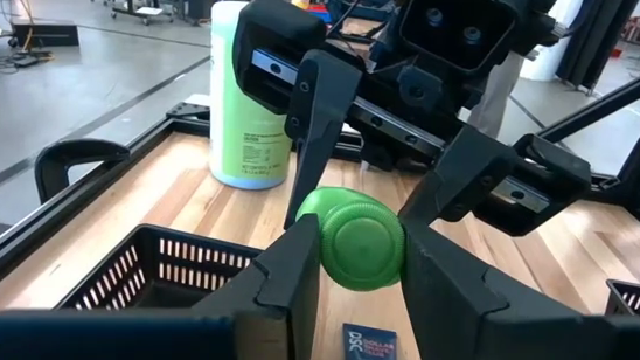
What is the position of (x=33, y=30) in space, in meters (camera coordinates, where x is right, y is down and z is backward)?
(-2.662, -1.383, -3.479)

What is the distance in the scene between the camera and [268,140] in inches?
18.19

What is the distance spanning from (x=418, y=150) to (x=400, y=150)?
1.3 cm

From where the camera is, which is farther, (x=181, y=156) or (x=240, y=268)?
(x=181, y=156)

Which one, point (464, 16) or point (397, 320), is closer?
point (464, 16)

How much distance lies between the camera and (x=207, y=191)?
0.476 metres

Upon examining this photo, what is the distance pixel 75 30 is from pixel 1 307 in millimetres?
4387

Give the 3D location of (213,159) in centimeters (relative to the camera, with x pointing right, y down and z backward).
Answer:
(-13.9, -2.7, -49.3)

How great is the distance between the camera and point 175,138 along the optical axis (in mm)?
588

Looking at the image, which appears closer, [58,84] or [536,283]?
[536,283]

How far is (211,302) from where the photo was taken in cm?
6.2

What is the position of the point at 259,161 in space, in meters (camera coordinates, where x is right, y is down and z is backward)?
(-0.075, -0.023, -0.473)

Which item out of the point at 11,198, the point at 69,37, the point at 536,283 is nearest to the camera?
the point at 536,283

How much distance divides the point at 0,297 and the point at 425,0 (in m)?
0.377

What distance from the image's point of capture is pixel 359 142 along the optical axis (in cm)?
63.5

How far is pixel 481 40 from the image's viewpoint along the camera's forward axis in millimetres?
167

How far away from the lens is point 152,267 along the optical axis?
32.8cm

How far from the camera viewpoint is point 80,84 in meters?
3.082

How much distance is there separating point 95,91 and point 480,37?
3.456m

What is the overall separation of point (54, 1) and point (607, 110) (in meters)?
6.047

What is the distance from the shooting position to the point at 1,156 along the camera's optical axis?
204.1 centimetres

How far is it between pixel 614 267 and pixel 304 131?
0.451 metres

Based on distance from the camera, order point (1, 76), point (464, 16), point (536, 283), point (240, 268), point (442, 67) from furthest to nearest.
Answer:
1. point (1, 76)
2. point (536, 283)
3. point (240, 268)
4. point (442, 67)
5. point (464, 16)
